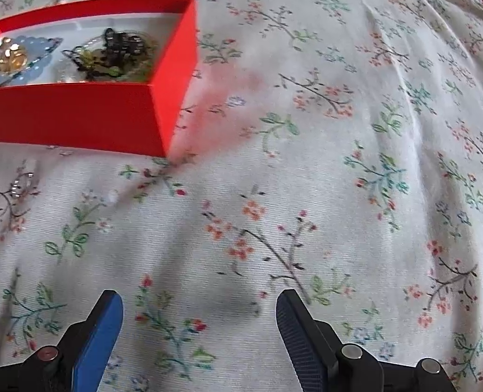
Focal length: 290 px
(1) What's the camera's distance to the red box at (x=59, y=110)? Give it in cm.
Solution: 12.6 cm, roughly.
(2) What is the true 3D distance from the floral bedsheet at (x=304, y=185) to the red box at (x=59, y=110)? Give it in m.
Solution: Approximately 0.136 m.
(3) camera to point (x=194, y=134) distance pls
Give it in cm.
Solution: About 16.7 cm from the camera.
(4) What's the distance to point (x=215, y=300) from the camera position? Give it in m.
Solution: 0.127 m.
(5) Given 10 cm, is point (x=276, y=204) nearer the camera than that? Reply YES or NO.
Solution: NO
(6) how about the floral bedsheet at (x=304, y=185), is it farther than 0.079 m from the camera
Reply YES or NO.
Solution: YES
